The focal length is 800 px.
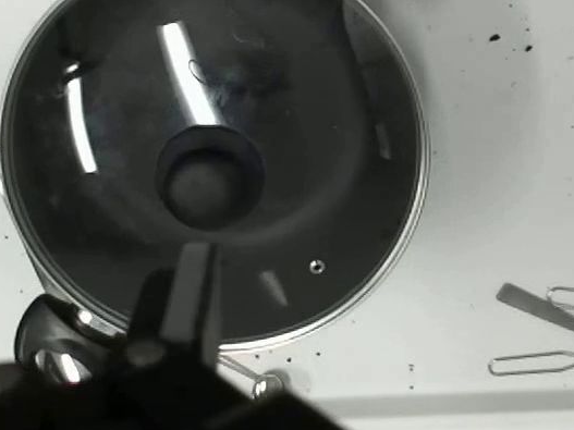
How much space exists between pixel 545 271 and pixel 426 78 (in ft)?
0.582

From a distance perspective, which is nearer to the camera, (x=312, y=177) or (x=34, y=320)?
(x=34, y=320)

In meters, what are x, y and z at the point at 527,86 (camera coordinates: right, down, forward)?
(0.168, -0.090, 0.554)

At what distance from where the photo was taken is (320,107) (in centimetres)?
54.0

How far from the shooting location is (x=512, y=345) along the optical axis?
63.1cm

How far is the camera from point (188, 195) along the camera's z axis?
1.333 ft

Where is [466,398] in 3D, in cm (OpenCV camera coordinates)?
(14.4, 14.8, 64.8)

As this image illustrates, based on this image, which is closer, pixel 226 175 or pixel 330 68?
pixel 226 175

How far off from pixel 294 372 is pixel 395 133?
247 millimetres

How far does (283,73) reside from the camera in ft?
1.751

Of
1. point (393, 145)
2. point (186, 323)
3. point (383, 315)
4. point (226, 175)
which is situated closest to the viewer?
point (186, 323)

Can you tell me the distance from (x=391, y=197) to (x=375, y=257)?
38mm

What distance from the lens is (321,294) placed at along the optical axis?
510 mm

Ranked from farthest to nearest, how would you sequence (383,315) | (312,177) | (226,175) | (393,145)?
(383,315) > (312,177) > (393,145) > (226,175)

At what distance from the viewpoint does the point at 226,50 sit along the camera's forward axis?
529mm

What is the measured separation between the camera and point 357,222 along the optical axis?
0.526 m

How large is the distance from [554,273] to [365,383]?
0.172m

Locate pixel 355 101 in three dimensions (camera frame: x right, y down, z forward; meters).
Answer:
(0.045, -0.075, 0.523)

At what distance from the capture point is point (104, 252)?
52.5 cm

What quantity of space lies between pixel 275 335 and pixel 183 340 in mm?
390

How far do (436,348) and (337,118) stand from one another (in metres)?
0.213

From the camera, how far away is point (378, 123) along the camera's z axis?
20.11 inches

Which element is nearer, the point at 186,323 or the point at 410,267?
the point at 186,323
